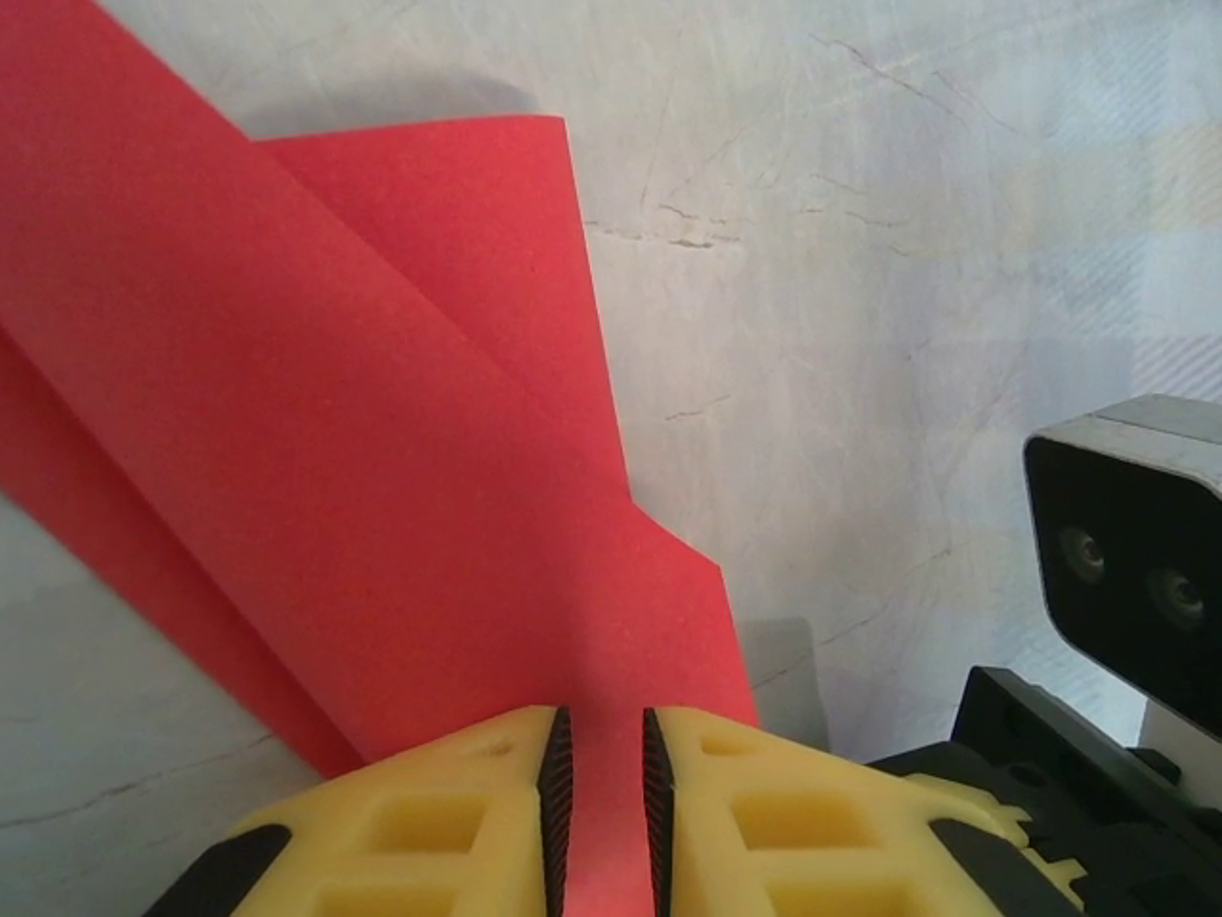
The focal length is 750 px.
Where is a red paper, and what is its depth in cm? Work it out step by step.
Pixel: (417, 535)
Endpoints: (222, 586), (448, 322)
Size in pixels = sqrt((448 - 222)^2 + (586 - 322)^2) = 348 px
Physical size: about 3.5 cm
Distance = focal length * physical size / size in pixels = 750 * 3.5 / 348 = 7.5 cm
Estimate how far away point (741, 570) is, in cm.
13.5
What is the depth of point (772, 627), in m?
0.143
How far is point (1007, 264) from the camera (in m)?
0.213
